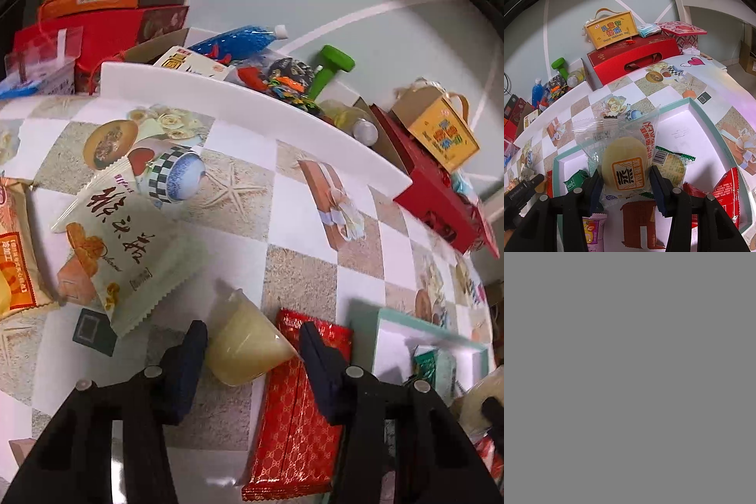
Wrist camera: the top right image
Q1. Tell me which of the green dumbbell at (560, 64) and the red gift box at (633, 56) sits nearer to the lens.
A1. The red gift box.

Q2. Of the point at (671, 84) and the green-edged biscuit packet at (674, 166), which one is farther from the camera?
A2. The point at (671, 84).

Q3. Am I right that the point at (667, 126) is closer to the camera than the point at (627, 138), or not? Return a boolean.
A3. False

Q4. Compute the depth of the point at (572, 99) in camera coordinates.
A4. 333 millimetres.

Q5. Tell me the distance from the viewpoint to the point at (670, 145).
A5. 181 millimetres.

